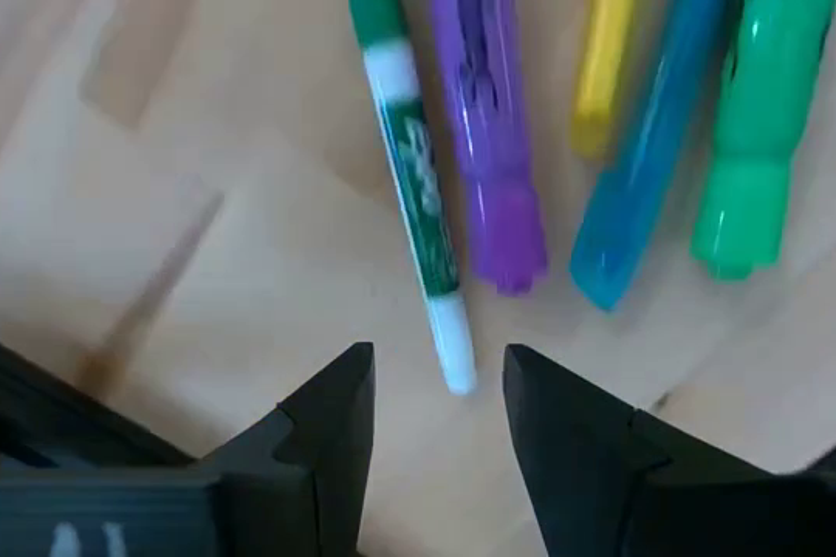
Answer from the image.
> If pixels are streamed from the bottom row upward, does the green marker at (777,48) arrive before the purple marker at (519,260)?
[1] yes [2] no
2
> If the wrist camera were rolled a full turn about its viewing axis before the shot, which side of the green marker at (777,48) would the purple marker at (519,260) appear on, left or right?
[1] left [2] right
1
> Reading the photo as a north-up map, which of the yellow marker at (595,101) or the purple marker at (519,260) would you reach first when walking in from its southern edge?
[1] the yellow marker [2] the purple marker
2
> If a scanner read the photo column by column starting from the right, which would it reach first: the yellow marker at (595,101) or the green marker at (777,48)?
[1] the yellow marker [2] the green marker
2
